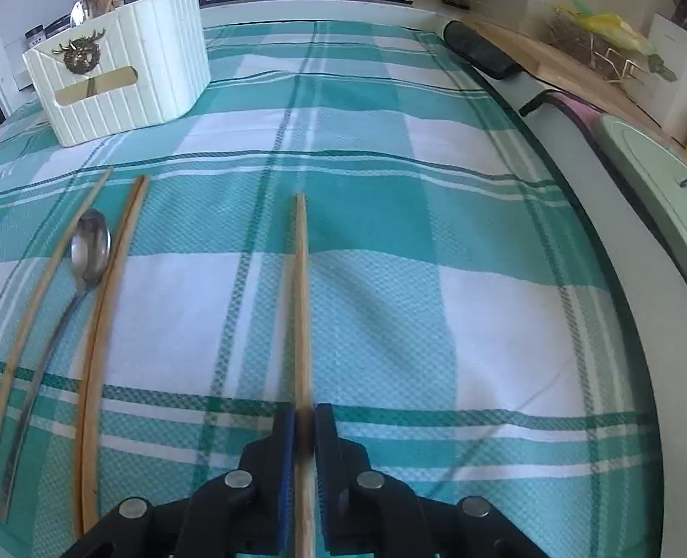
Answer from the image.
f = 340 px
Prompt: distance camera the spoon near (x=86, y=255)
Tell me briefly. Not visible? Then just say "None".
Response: Around 15 cm.

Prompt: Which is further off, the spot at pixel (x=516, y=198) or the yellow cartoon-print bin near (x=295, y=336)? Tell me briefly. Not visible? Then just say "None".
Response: None

